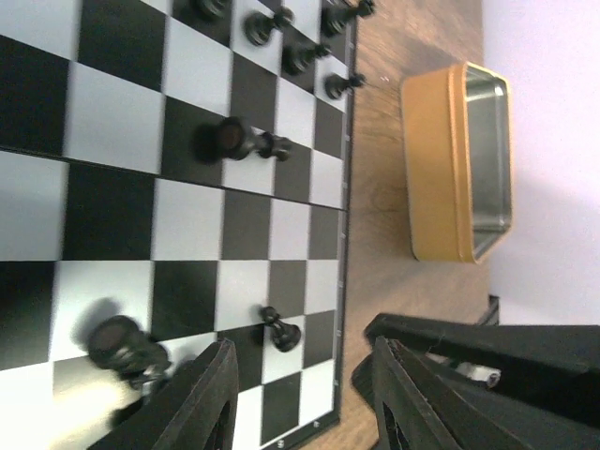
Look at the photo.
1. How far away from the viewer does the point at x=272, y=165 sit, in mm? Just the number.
190
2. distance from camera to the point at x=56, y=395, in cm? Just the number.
11.5
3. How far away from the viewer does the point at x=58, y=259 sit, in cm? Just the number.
11.6
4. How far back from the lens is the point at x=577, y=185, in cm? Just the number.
55.9
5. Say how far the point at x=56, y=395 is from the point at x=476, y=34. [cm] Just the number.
63.6
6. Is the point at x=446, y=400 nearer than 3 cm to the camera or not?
no
